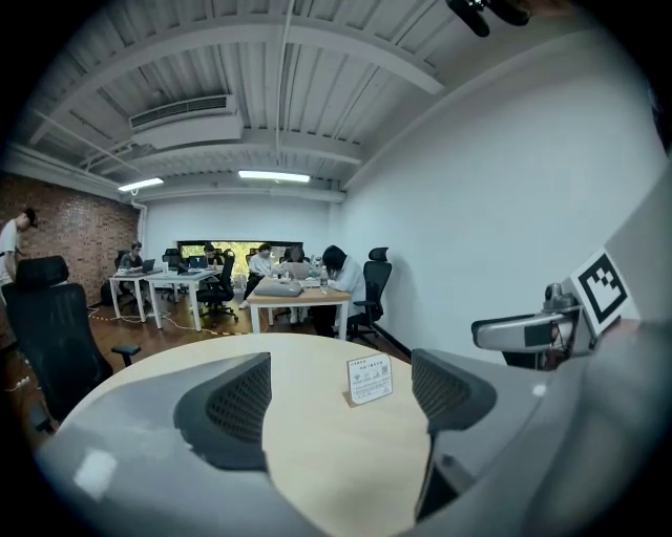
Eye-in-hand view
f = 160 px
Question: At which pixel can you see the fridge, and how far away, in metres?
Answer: This photo doesn't show any fridge.

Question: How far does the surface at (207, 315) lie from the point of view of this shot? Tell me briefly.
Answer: The camera is separated from the surface at (207, 315) by 2.11 m.

